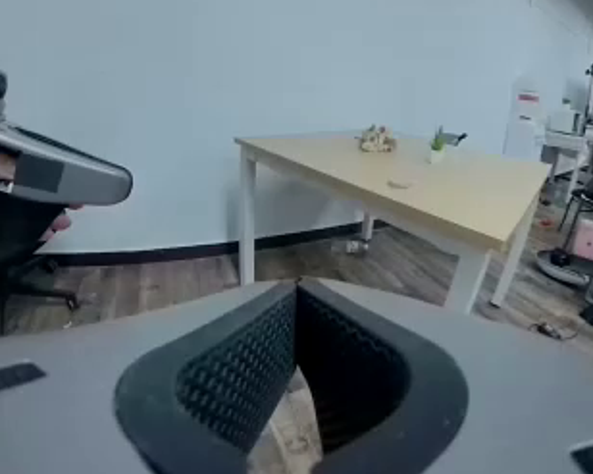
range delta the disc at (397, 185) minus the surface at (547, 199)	-2.31 m.
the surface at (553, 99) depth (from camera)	2.66 m.
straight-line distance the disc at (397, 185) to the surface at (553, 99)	3.85 m.
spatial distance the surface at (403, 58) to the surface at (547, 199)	2.93 m.
